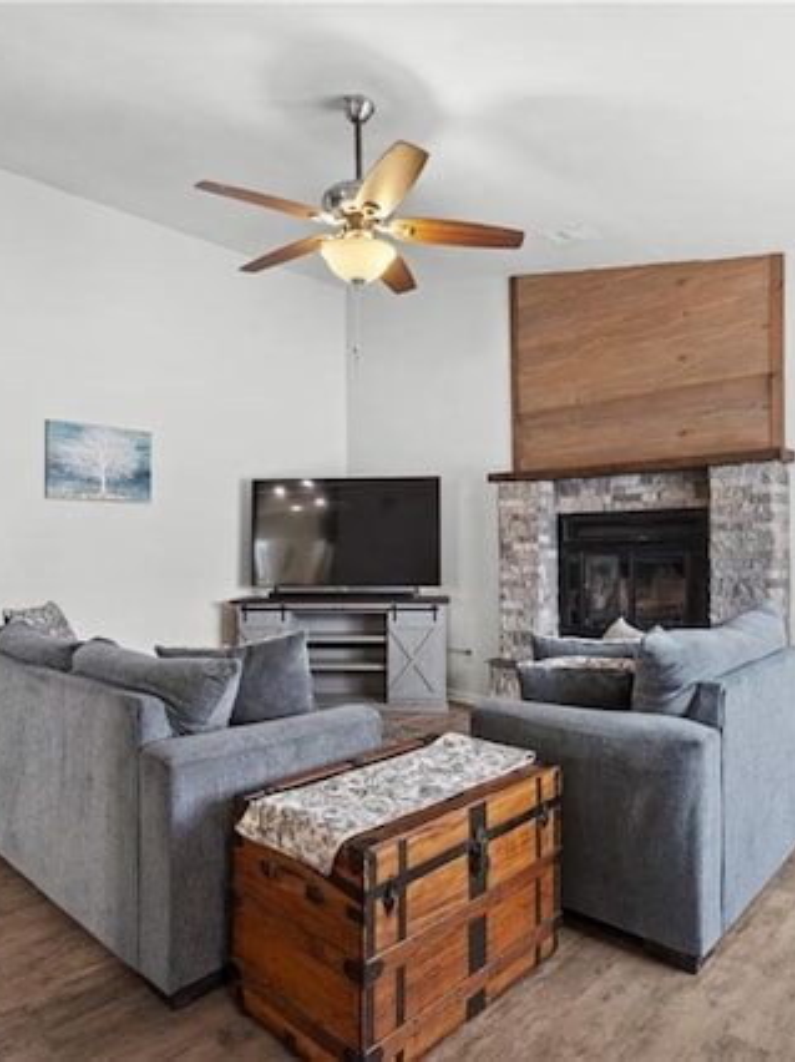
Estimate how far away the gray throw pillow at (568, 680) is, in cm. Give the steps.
Endpoints: (517, 679), (632, 685)
Actual size ≈ 37.3 cm
Size in pixels = √((632 - 517)² + (685 - 679)²) = 115 px
Focal length ≈ 740 px
Depth = focal length · actual size / size in pixels = 740 · 37.3 / 115 = 240.0 cm
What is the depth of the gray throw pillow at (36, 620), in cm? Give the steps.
Endpoints: (1, 612), (75, 631)
Actual size ≈ 36.6 cm
Size in pixels = √((75 - 1)² + (631 - 612)²) = 76 px
Depth = focal length · actual size / size in pixels = 740 · 36.6 / 76 = 356.4 cm
